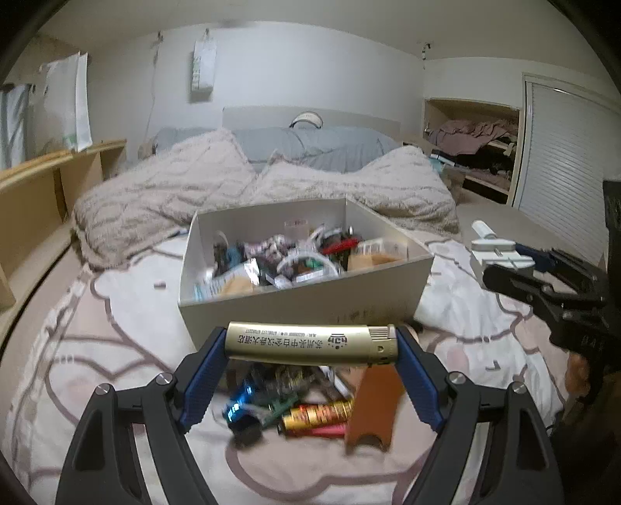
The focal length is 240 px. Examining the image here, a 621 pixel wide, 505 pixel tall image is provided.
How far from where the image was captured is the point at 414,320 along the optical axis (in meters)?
0.328

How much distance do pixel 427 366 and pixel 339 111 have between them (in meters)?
1.490

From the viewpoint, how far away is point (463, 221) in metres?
0.750

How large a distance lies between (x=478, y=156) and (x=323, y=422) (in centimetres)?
175.4

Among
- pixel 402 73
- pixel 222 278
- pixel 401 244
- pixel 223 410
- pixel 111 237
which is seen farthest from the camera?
pixel 402 73

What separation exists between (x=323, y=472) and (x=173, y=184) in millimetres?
736

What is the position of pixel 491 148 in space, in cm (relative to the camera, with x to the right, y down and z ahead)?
(110.5, -71.5, 99.1)

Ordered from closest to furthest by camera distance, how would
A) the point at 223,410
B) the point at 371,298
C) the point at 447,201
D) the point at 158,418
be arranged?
the point at 158,418
the point at 223,410
the point at 371,298
the point at 447,201

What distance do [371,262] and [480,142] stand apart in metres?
1.400

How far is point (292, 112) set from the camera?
1.125 meters

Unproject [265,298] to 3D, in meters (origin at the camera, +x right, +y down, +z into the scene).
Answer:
(-0.040, 0.030, 0.216)

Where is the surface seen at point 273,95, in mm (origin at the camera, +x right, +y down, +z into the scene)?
(-192, -927, 1046)

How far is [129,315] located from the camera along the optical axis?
289 millimetres

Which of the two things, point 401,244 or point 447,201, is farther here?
point 447,201

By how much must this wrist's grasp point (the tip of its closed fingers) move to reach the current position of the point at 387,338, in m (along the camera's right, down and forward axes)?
(0.036, -0.002, -0.030)

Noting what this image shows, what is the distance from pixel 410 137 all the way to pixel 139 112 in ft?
5.530

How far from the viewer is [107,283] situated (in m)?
0.335

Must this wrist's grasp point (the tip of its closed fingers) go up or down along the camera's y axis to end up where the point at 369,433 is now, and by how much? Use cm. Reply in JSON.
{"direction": "down", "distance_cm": 11.5}

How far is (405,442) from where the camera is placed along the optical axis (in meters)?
0.173

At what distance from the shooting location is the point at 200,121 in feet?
3.246

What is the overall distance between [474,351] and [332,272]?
0.237 meters

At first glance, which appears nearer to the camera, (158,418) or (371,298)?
(158,418)

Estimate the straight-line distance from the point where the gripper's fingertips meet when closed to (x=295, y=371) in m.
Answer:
0.133

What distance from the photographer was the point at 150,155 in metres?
0.732

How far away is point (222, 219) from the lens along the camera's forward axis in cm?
41.6

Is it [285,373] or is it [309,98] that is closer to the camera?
[285,373]

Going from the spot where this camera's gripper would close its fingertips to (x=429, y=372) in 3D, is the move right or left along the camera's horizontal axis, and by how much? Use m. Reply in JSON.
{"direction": "right", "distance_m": 0.044}
